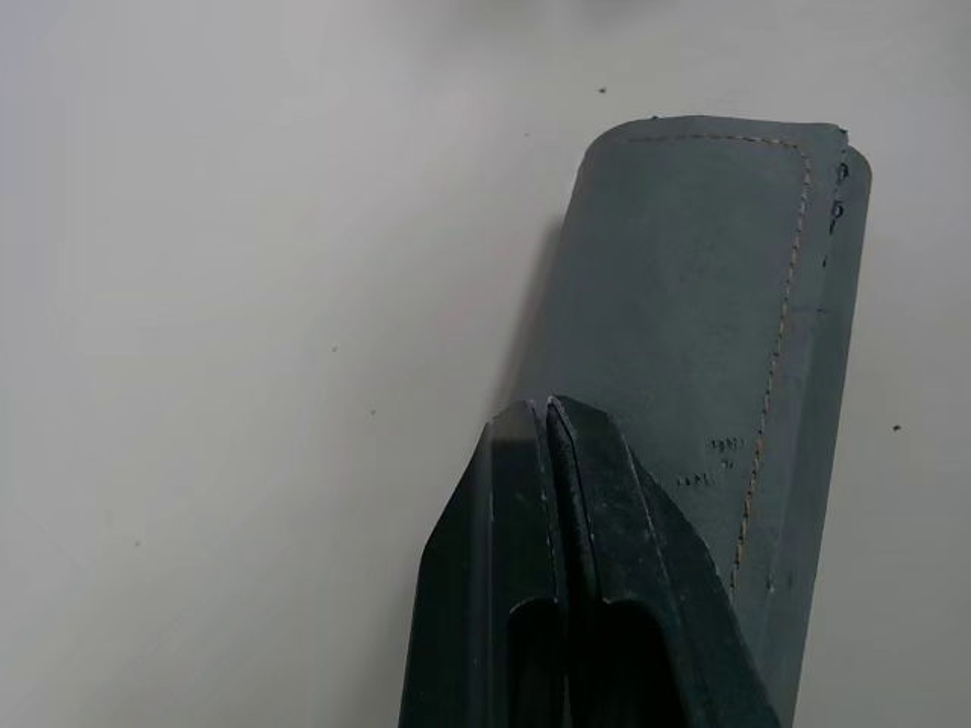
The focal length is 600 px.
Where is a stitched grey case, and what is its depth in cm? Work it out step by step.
Pixel: (695, 314)
Opposite edges: (516, 380), (836, 428)
Apparent span = √((836 - 516)² + (428 - 380)²) = 324 px
Real span ≈ 5.3 cm
Depth = focal length · real span / apparent span = 600 · 5.3 / 324 = 9.8 cm
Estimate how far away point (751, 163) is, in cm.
10.9
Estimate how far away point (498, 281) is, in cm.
14.9
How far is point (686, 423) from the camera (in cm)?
9.1
